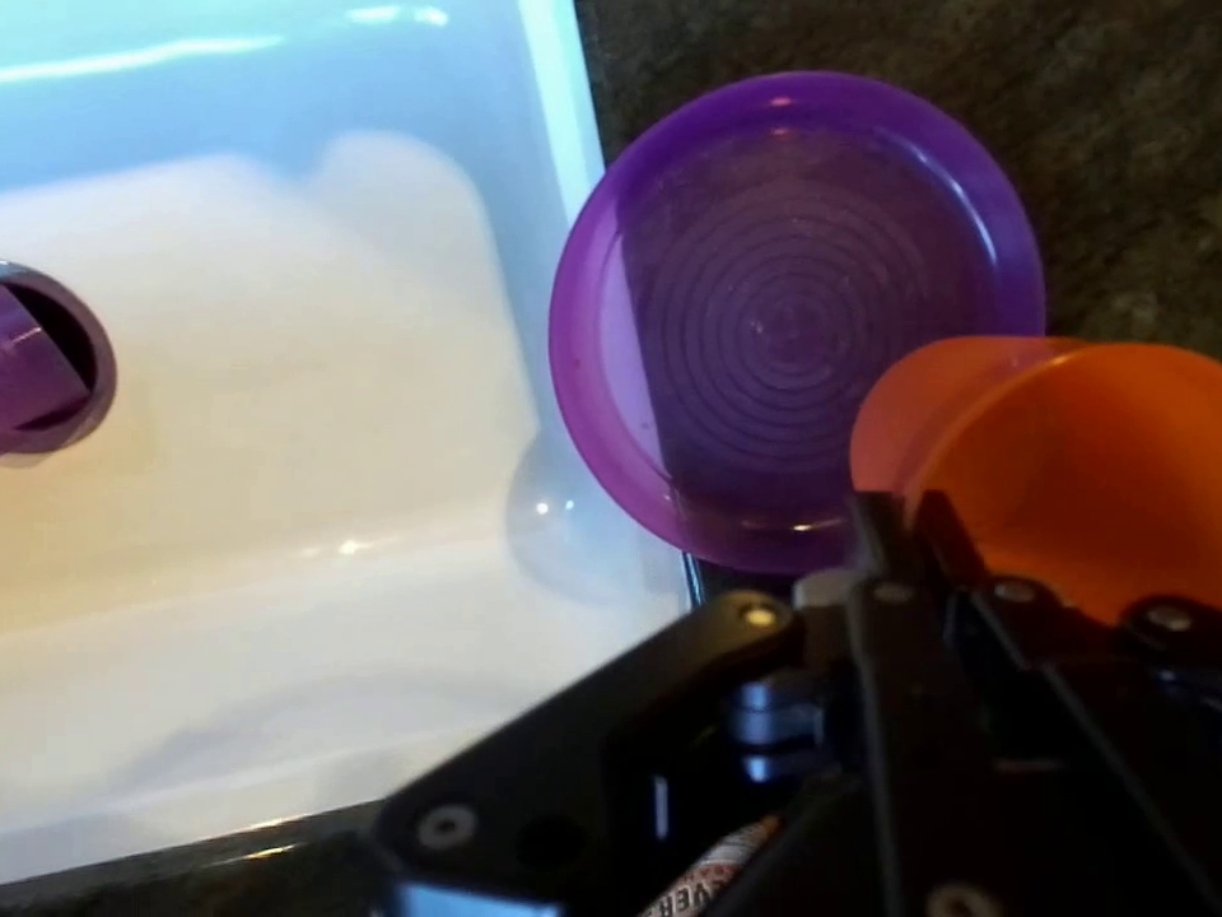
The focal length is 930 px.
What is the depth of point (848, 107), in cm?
33.5
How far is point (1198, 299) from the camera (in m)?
0.385
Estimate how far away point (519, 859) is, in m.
0.085
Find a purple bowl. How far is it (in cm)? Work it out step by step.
Location: (783, 320)
Opposite edges: (607, 490), (948, 117)
Size in the image = √((948 − 607)² + (490 − 117)²) = 505 px
Real size ≈ 18.5 cm
Depth = focal length × real size / size in the image = 930 × 18.5 / 505 = 34.1 cm
